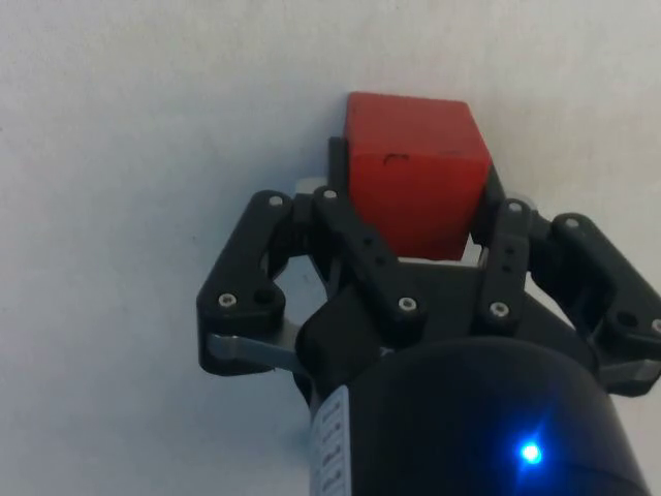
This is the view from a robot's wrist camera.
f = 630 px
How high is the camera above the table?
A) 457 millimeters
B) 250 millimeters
B) 250 millimeters
